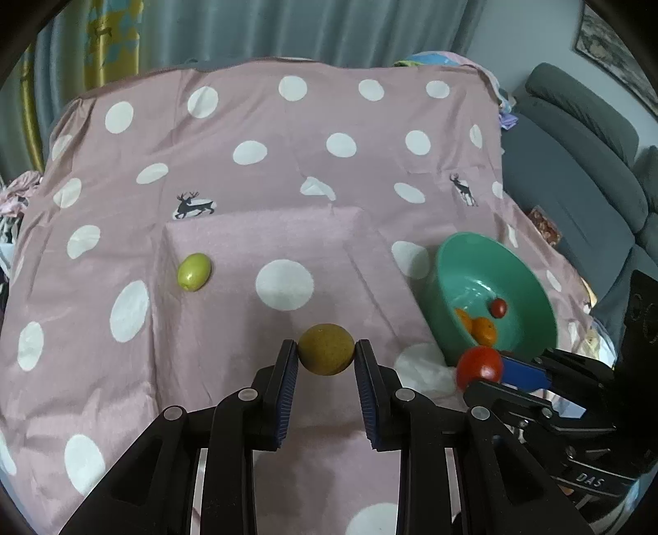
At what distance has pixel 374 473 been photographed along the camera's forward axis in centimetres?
17.5

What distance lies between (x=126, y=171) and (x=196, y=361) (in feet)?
1.412

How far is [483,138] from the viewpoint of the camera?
526 millimetres

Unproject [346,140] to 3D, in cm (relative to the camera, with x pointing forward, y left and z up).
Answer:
(51.0, -4.4, 31.9)

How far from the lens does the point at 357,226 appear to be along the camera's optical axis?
343 millimetres

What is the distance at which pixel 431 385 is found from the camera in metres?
0.221

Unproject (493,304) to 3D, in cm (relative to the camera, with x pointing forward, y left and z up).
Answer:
(31.6, -24.6, -3.4)

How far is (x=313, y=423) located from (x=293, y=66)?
0.670 metres

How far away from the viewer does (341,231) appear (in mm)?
342

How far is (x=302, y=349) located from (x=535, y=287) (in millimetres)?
356

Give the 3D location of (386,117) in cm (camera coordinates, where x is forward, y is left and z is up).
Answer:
(51.8, -14.8, 40.2)

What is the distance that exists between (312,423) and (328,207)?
10.66 inches

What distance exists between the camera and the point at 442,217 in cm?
44.5

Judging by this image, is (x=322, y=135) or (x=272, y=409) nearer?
(x=272, y=409)

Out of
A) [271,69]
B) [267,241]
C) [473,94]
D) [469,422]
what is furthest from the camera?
[473,94]

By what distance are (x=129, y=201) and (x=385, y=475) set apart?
52.1 cm

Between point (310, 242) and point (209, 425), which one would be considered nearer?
point (209, 425)

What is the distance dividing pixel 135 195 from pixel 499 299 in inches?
24.38

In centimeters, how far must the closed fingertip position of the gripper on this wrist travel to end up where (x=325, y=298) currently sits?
16.0

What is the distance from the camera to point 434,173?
0.538m

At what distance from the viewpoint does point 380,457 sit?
0.183 metres

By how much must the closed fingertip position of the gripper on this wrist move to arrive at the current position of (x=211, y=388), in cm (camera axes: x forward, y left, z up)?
(7.5, 10.9, -6.7)

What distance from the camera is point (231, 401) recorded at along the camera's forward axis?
7.3cm

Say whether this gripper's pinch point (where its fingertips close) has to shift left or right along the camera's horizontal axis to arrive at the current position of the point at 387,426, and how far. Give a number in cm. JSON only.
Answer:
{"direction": "right", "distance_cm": 1.9}

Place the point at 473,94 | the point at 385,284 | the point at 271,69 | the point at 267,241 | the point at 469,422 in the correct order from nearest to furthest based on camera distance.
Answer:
1. the point at 469,422
2. the point at 385,284
3. the point at 267,241
4. the point at 271,69
5. the point at 473,94

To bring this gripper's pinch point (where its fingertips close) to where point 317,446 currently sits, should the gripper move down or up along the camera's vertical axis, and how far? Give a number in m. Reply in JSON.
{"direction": "down", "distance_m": 0.094}

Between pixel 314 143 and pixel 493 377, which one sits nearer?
pixel 493 377
